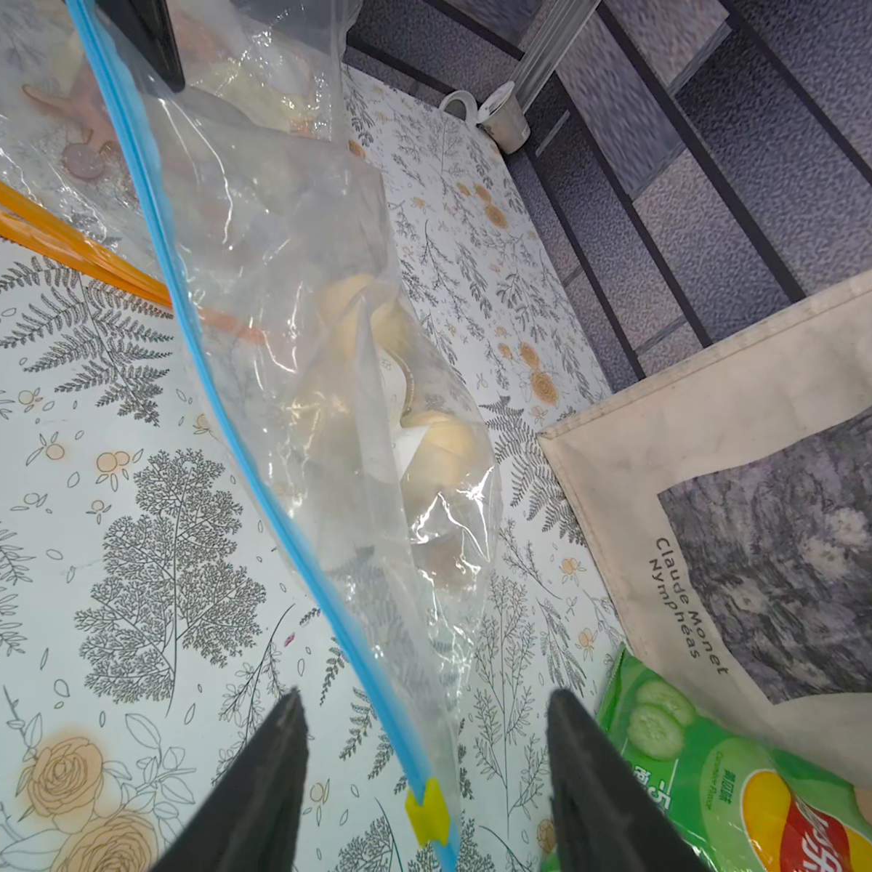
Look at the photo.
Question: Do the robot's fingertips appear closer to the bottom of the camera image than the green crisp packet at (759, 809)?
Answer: no

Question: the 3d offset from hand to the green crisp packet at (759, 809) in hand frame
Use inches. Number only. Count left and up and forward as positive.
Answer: [-7.7, -8.7, 4.1]

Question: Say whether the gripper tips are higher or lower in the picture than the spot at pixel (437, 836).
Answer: higher

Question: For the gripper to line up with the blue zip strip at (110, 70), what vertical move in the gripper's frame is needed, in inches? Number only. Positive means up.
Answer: 4.6

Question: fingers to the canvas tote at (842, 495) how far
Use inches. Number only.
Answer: 13.3

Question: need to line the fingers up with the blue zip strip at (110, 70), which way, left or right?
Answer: left

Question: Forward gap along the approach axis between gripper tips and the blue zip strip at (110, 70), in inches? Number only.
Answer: 5.0

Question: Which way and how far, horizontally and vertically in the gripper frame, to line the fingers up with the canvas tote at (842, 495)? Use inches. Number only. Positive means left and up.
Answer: [-10.3, -3.0]

